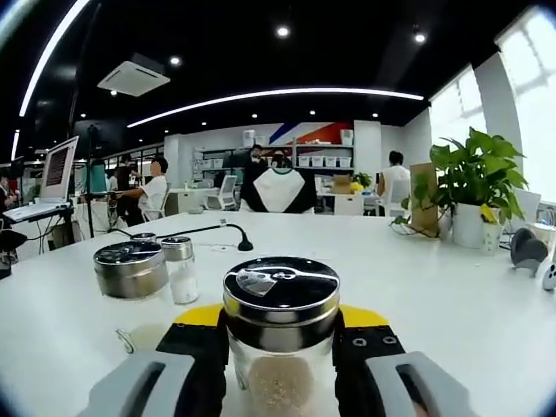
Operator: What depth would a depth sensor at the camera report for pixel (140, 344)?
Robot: Roughly 0.3 feet from the viewpoint.
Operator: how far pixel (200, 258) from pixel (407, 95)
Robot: My estimate is 13.2 feet.
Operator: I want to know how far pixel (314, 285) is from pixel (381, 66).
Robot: That's roughly 12.1 feet.
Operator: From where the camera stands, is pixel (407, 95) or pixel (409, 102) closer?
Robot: I'd say pixel (407, 95).
